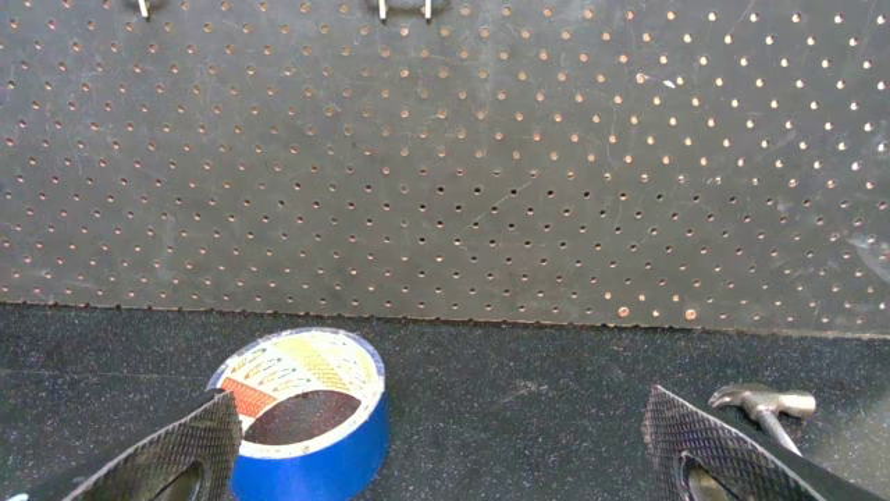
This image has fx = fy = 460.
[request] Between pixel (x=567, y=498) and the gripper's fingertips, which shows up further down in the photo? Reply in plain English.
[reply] Pixel (x=567, y=498) is further down in the photo.
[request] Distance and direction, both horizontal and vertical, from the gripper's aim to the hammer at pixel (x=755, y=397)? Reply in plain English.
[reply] The gripper is lined up with the hammer at pixel (x=755, y=397) once it moves 7.4 inches to the right and 5.2 inches down.
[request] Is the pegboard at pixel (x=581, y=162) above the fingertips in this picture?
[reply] Yes.
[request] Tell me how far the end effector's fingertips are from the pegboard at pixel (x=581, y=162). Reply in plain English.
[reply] Right now, the pegboard at pixel (x=581, y=162) is 10.0 inches from the gripper tips.
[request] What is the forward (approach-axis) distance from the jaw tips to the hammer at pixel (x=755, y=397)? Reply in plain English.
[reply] Looking down the gripper's axis, the fingertips are behind the hammer at pixel (x=755, y=397) by 5.2 inches.
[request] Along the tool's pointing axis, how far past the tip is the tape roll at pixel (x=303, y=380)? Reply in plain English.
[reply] Along the gripper's pointing direction, the tape roll at pixel (x=303, y=380) lies ahead of the fingertips by 5.6 inches.
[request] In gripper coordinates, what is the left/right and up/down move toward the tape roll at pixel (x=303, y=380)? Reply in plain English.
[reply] The sideways and vertical offset from the gripper's axis to the tape roll at pixel (x=303, y=380) is 3.6 inches to the left and 5.3 inches down.
